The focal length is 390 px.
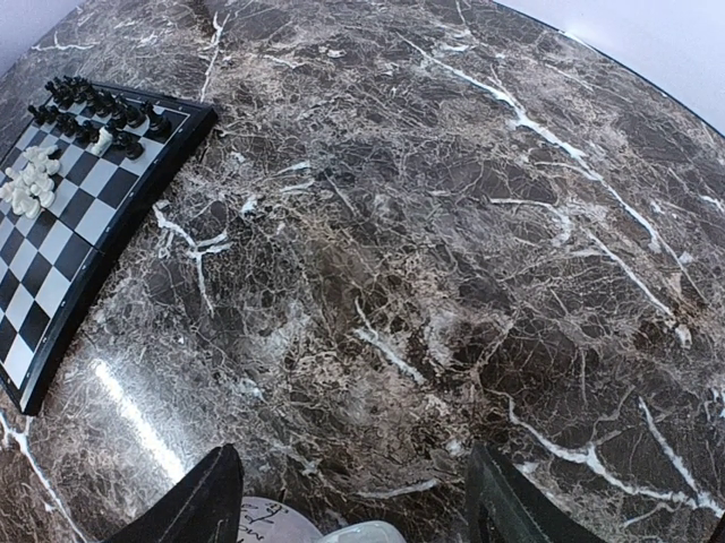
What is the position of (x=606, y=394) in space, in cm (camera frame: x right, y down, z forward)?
(14.5, 7.0, 18.2)

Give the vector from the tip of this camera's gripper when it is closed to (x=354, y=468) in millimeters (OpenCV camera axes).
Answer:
(1, 52, 94)

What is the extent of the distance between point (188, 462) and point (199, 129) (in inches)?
9.49

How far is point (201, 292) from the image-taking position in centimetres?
23.6

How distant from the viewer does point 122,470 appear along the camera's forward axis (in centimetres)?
19.7

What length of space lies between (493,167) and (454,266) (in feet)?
0.26

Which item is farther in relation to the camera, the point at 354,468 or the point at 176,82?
the point at 176,82

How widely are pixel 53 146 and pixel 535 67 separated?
0.46m

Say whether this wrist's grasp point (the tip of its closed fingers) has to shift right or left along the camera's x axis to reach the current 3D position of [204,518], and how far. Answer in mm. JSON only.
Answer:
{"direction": "left", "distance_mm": 33}

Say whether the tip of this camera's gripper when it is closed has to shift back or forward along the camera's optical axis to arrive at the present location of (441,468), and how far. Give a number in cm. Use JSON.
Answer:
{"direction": "forward", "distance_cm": 8.8}

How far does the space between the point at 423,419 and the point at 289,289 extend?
0.351 ft

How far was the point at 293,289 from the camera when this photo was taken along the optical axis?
9.00 inches

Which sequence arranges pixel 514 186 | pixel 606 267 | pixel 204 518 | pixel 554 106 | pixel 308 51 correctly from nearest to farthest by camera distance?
pixel 204 518, pixel 606 267, pixel 514 186, pixel 554 106, pixel 308 51

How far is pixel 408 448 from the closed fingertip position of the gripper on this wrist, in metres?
0.11

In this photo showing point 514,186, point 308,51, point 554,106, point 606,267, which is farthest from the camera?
point 308,51

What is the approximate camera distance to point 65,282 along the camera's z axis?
0.773ft

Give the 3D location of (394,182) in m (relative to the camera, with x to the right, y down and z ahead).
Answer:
(0.028, -0.058, 0.247)

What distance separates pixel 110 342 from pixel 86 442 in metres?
0.07

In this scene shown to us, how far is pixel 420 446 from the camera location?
188mm

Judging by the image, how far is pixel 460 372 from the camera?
0.20m

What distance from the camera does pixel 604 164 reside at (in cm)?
23.4

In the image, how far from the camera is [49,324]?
0.23m

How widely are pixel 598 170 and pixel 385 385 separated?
0.688 feet

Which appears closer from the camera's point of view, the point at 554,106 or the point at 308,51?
the point at 554,106

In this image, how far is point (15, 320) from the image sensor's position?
230mm

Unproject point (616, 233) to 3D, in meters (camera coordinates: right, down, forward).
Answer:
(0.175, -0.026, 0.215)

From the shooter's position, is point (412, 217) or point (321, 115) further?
point (321, 115)
